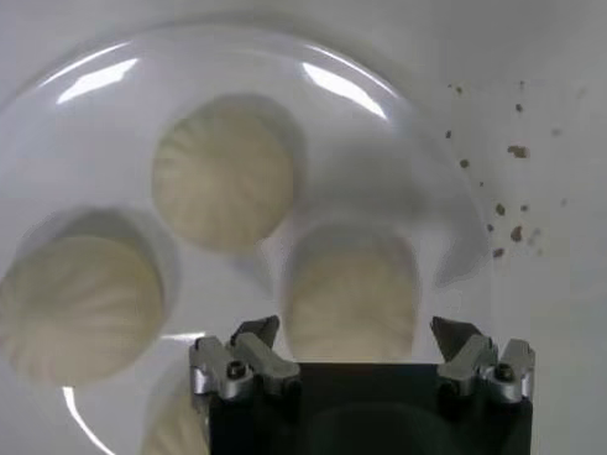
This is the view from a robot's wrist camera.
Input: distance from camera to point (503,51)?
Output: 0.262 metres.
Input: Tell me how far it is between point (277,153) and point (471,198).
Output: 0.120 metres.
Input: Find the depth of point (345,116).
Output: 0.244 metres.
Input: How far does point (471,198) lie from the point of view of this shot?
Output: 0.238 metres.
Input: Determine the distance from point (345,116) to point (303,127).
Output: 0.026 metres.
Input: How far does point (251,251) lie from the point of view of this shot?
Output: 0.252 metres.
Input: How far off is point (277,153) from whoever took this picture?
Output: 0.240 metres.
